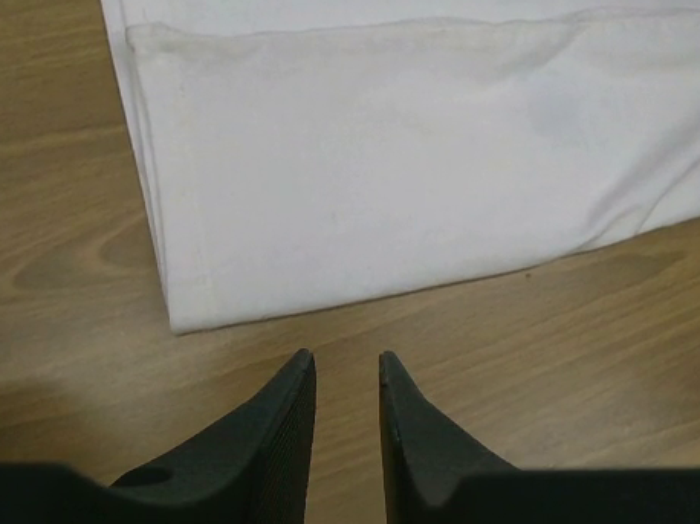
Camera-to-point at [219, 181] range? 27.3 centimeters.
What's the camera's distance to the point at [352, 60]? 29.3 centimeters.
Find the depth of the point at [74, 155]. 26.5 centimeters.
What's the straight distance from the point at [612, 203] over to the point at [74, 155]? 25.3 centimeters.
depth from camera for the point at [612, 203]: 29.5 centimeters.
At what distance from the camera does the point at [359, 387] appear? 27.1 centimeters.
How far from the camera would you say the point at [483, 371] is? 28.2 centimeters.
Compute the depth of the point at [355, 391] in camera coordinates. 27.0 centimeters.
